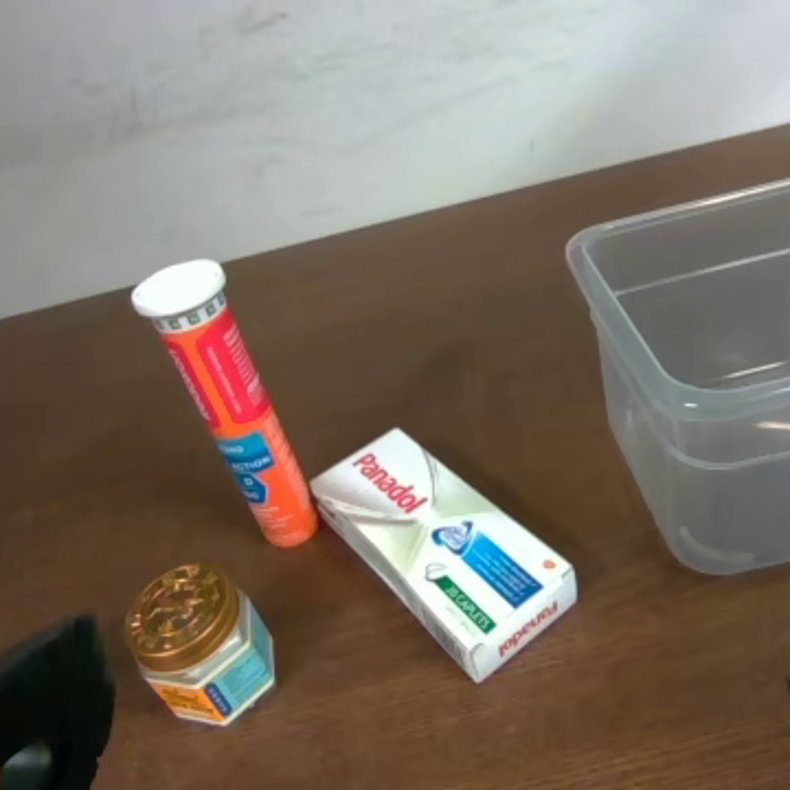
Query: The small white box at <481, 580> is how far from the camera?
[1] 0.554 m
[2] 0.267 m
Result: [2]
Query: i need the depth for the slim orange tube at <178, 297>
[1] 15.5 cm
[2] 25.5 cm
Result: [2]
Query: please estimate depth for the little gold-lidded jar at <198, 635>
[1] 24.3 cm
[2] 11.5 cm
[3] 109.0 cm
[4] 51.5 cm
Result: [1]
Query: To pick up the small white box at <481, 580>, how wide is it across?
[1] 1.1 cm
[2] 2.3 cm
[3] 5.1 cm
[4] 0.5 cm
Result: [3]
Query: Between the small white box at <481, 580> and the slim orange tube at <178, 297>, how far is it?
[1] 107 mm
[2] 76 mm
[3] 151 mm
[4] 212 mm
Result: [3]
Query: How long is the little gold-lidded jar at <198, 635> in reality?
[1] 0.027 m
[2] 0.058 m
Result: [2]
